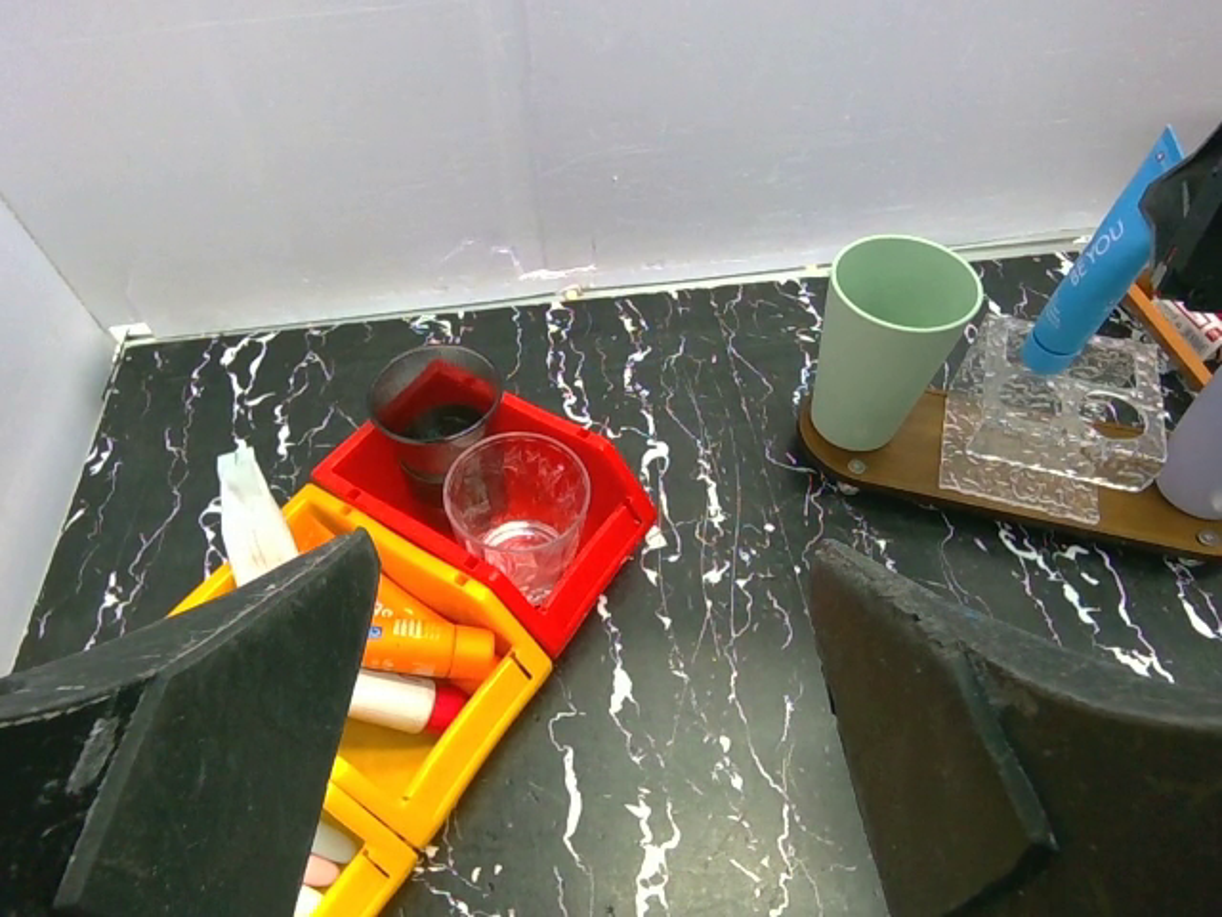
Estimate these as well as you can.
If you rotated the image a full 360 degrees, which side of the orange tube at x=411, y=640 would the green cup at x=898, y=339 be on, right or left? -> Right
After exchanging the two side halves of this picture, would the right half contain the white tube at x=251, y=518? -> Yes
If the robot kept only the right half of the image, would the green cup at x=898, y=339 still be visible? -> Yes
